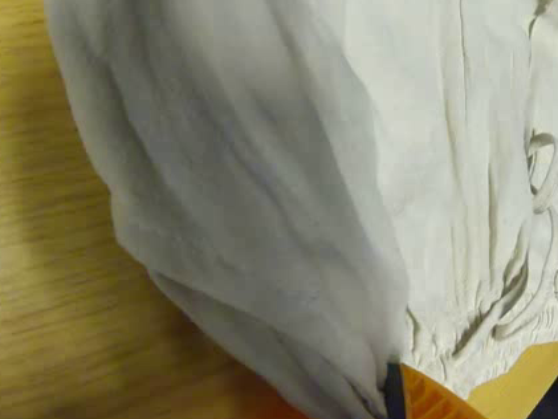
The distance from the camera to point (516,234) exceeds that to point (166,32) by 0.081 meters.
Relative to the camera, the trousers @ (297,81) sits at a depth of 0.115 meters.
The distance between the lens and point (480,381) is 0.178 meters.
Point (480,21) is at a depth of 0.166 meters.
Straight-line distance, the trousers @ (297,81) to point (166,32): 0.040 meters.
